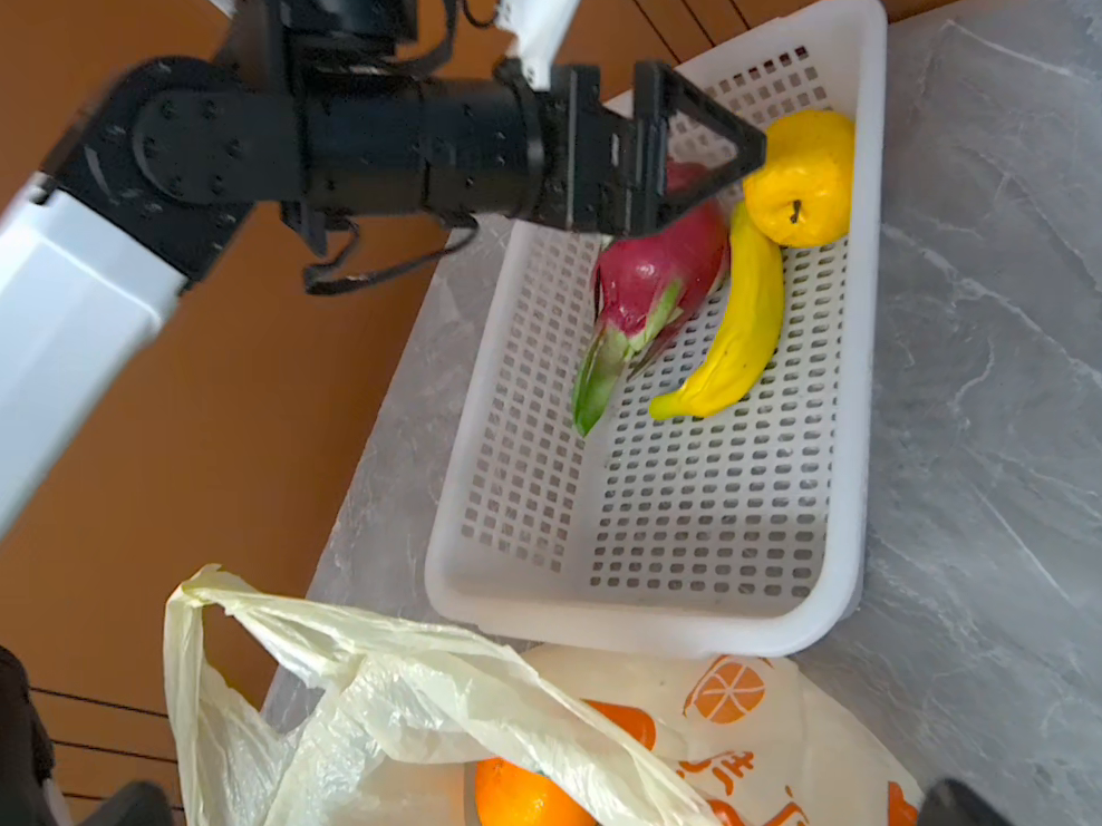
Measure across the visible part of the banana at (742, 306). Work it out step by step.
Actual span: about 11.6 cm
Edges: (696, 416), (771, 240)
Apparent span = sqrt((771 - 696)^2 + (416 - 240)^2) = 191 px
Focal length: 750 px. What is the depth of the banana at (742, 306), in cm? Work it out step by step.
Distance = focal length * actual span / apparent span = 750 * 11.6 / 191 = 45.5 cm
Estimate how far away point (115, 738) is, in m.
0.67
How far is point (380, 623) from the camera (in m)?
0.29
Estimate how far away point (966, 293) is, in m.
0.41
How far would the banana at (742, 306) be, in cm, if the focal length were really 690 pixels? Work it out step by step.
Distance = focal length * actual span / apparent span = 690 * 11.6 / 191 = 41.9 cm
